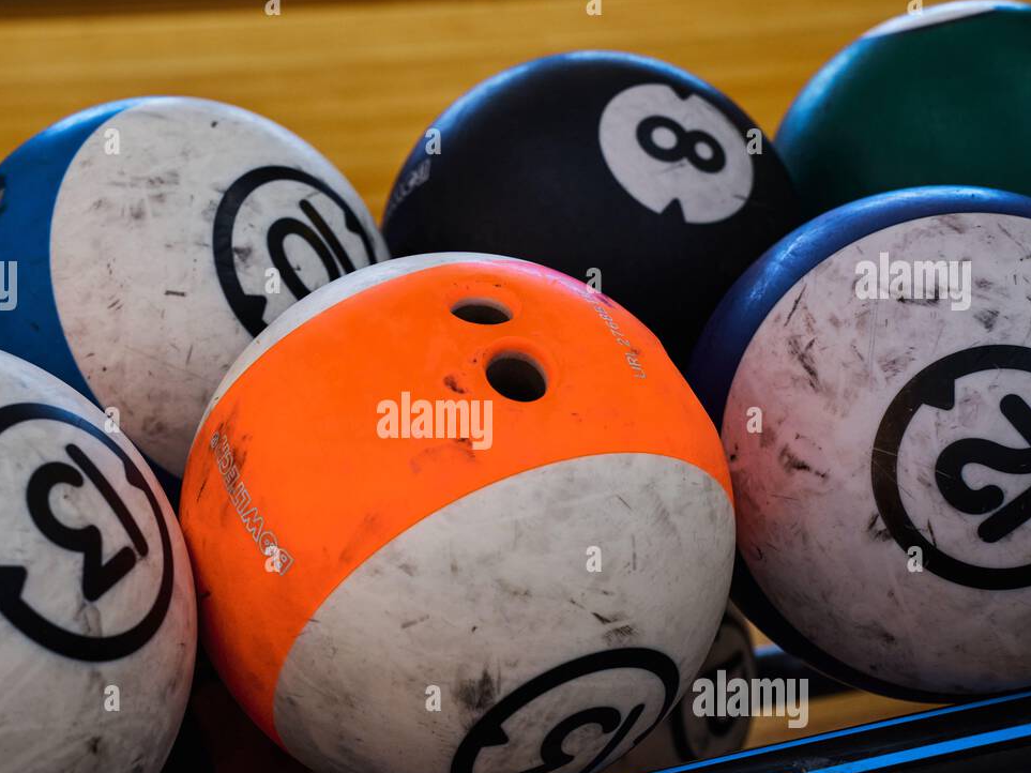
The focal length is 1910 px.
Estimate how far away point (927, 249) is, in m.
0.845
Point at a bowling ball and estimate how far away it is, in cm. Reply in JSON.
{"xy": [456, 530], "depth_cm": 74.7}
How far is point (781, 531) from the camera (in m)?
0.852
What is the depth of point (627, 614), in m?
0.763
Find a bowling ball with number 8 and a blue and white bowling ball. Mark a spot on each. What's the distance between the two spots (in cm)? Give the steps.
Bowling ball with number 8: pixel (601, 182), depth ~ 94.8 cm
Blue and white bowling ball: pixel (152, 252), depth ~ 90.3 cm
Offset in the image plane ~ 22.0 cm
Depth offset = 94.8 - 90.3 = 4.5 cm
Distance = sqrt(offset in the image plane**2 + depth offset**2) = sqrt(22.0**2 + 4.5**2) = 22.5 cm
